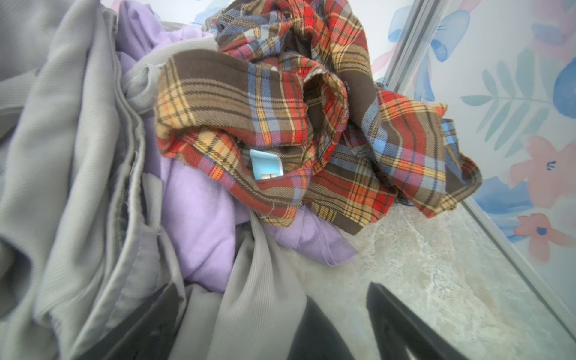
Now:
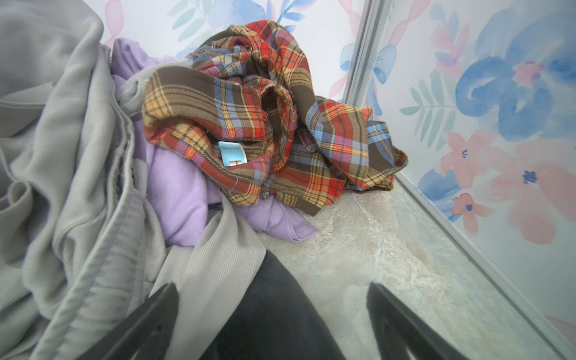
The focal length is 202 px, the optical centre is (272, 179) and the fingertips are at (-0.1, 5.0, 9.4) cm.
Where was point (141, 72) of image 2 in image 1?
[153, 53]
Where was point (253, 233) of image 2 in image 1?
[287, 265]
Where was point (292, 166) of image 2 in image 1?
[331, 170]
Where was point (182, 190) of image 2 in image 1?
[205, 217]
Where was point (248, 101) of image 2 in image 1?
[288, 93]
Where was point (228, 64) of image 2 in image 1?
[264, 41]
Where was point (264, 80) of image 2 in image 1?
[306, 61]
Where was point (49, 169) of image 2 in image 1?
[28, 211]
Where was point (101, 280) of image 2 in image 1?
out of view
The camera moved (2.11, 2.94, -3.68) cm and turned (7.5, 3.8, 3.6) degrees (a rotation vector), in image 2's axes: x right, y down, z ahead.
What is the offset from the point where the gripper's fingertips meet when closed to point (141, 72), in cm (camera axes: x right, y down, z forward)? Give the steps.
In image 1: (153, 53)
Lens distortion: small
Without the rotation = (153, 53) rotated by (-7.5, -3.8, -3.6) degrees = (136, 90)
Disparity in y = 90 − 72 = 18 px
Pixels from centre = 90 − 179 = -89 px
Depth = (focal length × move down − pixels from centre × move ahead) ÷ disparity = (202 × 2.94 − (-89) × (-3.68)) ÷ 18 = (593.88 − 327.52) ÷ 18 = 266.36 ÷ 18 = 14.8 cm
Right of the camera ≈ -9.6 cm
Down from the camera ≈ -7.4 cm
From the fingertips = (right, down, depth) − fingertips = (-9.6, -7.4, 14.8) − (-0.1, 5.0, 9.4) = (-9.5, -12.4, 5.4) cm
Is that point where the fingertips would close? no
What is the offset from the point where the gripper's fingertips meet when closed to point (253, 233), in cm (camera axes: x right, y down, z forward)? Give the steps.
In image 1: (287, 265)
Lens distortion: small
Without the rotation = (287, 265) rotated by (-7.5, -3.8, -3.6) degrees = (281, 297)
Disparity in y = 297 − 233 = 64 px
Pixels from centre = 297 − 179 = 118 px
Depth = (focal length × move down − pixels from centre × move ahead) ÷ disparity = (202 × 2.94 − 118 × (-3.68)) ÷ 64 = (593.88 − (-434.24)) ÷ 64 = 1028.12 ÷ 64 = 16.1 cm
Right of the camera ≈ -1.5 cm
Down from the camera ≈ 4.0 cm
From the fingertips = (right, down, depth) − fingertips = (-1.5, 4.0, 16.1) − (-0.1, 5.0, 9.4) = (-1.4, -1.0, 6.7) cm
Is that point where the fingertips would close? no
